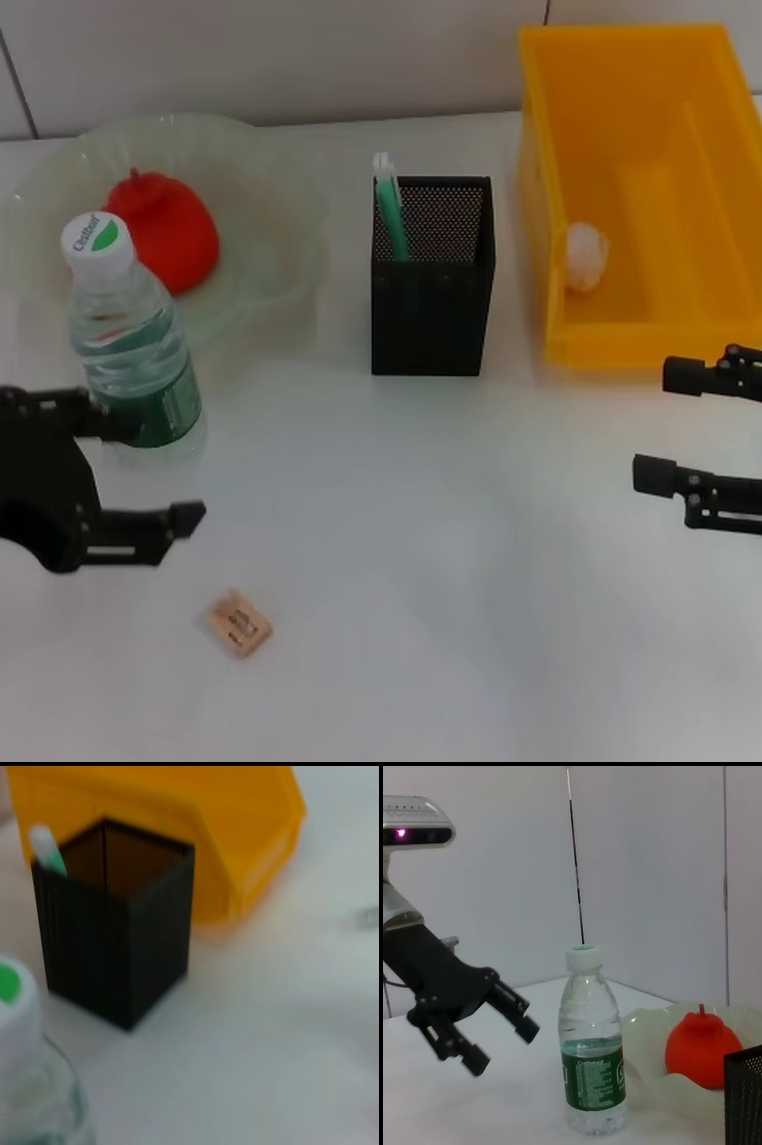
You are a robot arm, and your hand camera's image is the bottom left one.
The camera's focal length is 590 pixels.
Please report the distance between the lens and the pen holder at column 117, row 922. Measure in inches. Depth: 12.8 in.
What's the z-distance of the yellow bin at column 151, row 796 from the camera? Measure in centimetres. Estimated at 39.9 cm.
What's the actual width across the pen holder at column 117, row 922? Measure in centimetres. I'd estimate 9.7 cm.
